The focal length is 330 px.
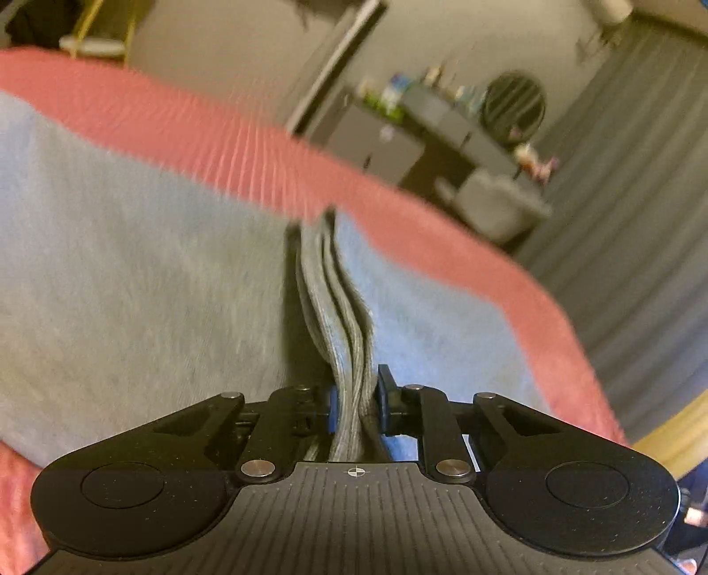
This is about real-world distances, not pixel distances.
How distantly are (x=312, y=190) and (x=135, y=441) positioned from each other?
376 millimetres

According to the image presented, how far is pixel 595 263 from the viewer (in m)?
1.36

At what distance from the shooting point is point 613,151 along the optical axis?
1328 mm

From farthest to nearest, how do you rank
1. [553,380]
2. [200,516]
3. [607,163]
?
[607,163] → [553,380] → [200,516]

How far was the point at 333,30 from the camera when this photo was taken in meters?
1.39

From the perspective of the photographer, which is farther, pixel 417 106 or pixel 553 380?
pixel 417 106

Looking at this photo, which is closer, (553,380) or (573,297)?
(553,380)

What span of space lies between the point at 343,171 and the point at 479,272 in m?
0.31

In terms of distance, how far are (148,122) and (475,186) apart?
149.5 centimetres

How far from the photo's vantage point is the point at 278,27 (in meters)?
1.33

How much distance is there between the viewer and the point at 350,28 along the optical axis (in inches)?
47.09

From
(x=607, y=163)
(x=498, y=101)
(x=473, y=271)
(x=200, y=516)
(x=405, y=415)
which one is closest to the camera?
(x=200, y=516)

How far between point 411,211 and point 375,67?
4.678 feet

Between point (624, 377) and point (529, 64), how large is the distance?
1886 mm

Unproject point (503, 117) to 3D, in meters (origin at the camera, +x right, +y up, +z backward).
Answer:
(0.969, 1.141, -1.758)

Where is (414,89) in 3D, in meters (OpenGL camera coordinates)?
(0.331, 1.108, -1.525)

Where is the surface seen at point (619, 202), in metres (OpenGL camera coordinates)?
(1.398, 0.480, -1.273)

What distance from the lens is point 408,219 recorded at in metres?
0.54

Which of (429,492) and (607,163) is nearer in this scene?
(429,492)

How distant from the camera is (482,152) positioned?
5.044ft

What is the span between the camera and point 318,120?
1.52 m

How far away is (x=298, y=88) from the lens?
160.6cm

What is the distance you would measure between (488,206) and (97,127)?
1589mm
